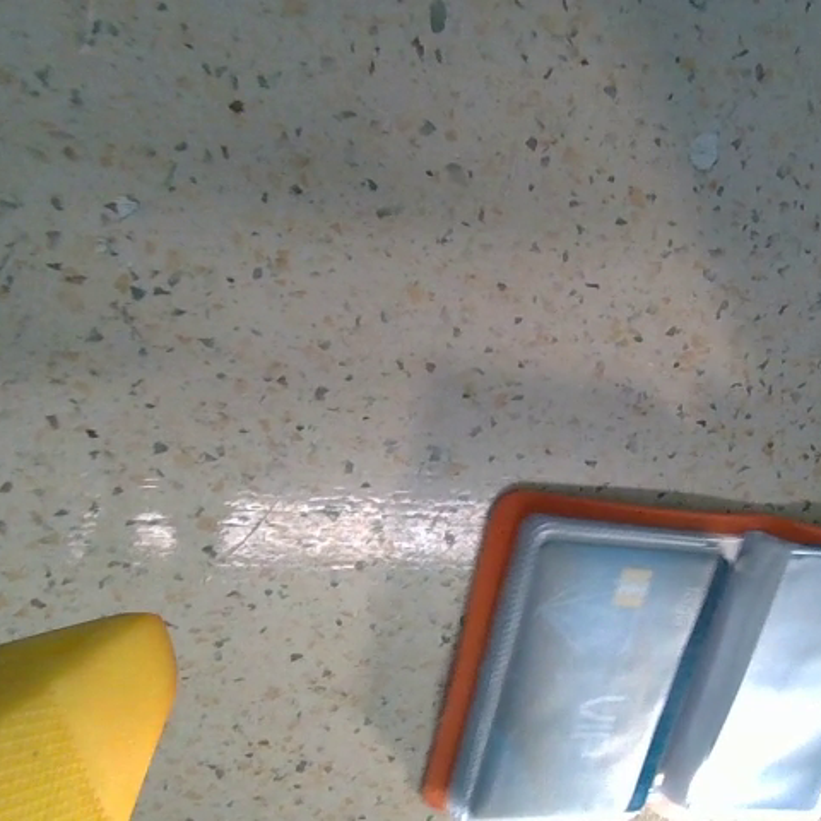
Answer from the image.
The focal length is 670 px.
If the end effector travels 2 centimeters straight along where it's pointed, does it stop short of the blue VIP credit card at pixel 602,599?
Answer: Yes
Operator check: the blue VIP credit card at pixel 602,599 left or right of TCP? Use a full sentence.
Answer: In the photo, the blue VIP credit card at pixel 602,599 is found to the right of the gripper.
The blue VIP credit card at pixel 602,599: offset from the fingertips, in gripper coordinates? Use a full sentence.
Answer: Using the gripper's own axes, the move from the fingertips to the blue VIP credit card at pixel 602,599 is 2.6 centimeters right, 4.5 centimeters down and 6.0 centimeters forward.
